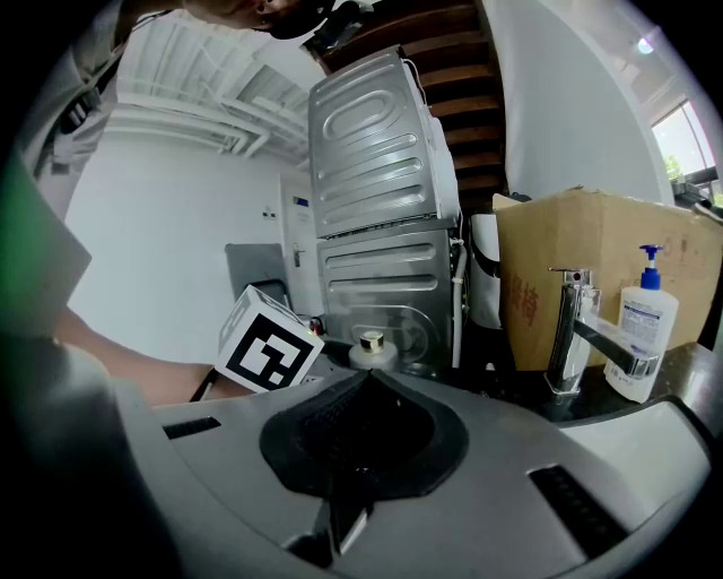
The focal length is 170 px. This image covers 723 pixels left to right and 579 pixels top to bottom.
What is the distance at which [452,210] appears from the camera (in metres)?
0.486

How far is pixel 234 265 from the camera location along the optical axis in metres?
1.344

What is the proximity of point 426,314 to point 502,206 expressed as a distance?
1.599 ft

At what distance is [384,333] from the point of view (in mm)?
591

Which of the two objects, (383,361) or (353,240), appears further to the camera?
(353,240)

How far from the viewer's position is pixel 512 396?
17.1 centimetres

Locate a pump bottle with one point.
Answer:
(644, 323)

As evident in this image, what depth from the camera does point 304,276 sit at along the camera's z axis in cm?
235.9

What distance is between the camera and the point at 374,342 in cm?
20.4

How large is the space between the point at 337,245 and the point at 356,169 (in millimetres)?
283

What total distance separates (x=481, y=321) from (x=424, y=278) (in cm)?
79.7

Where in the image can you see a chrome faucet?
(576, 328)

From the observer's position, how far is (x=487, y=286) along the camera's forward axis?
93.1 centimetres

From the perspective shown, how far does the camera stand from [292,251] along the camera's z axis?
2.173 meters

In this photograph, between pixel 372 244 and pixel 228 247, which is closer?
pixel 372 244

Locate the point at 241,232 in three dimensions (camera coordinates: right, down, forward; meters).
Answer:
(-1.377, -0.605, 1.564)

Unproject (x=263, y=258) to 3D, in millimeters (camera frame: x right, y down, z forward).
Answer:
(-1090, -310, 1620)

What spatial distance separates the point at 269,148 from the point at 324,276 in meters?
2.291

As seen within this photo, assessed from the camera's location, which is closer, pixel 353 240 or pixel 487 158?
pixel 353 240
